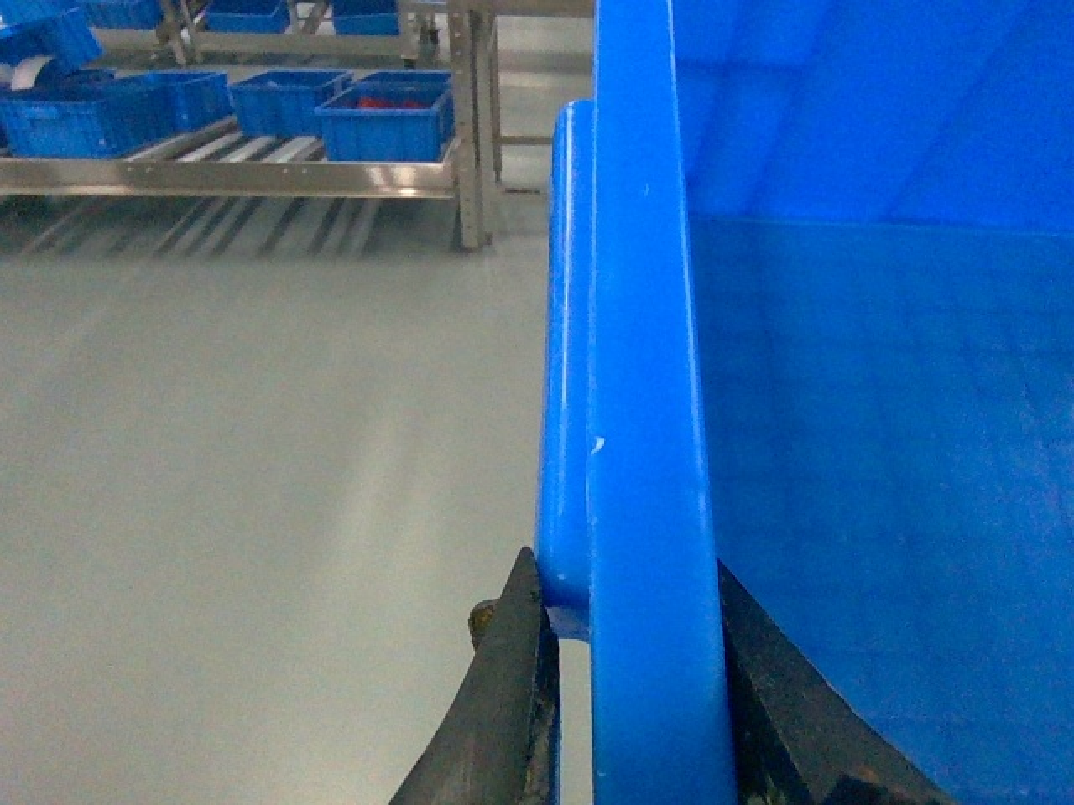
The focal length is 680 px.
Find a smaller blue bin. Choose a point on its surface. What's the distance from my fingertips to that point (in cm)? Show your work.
Where the fingertips would meet: at (611, 571), depth ≈ 10.0 cm
Smaller blue bin: at (359, 135), depth ≈ 178.2 cm
Forward = object depth − fingertip depth = 178.2 − 10.0 = 168.2 cm
Right of the fingertips ≈ -51.4 cm
Down from the fingertips ≈ -76.8 cm
Straight-line distance = √(forward² + right² + down²) = √(168.2² + (-51.4)² + (-76.8)²) = 191.9 cm
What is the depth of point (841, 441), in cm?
26.3
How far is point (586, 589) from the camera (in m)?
0.09
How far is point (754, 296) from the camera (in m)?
0.29
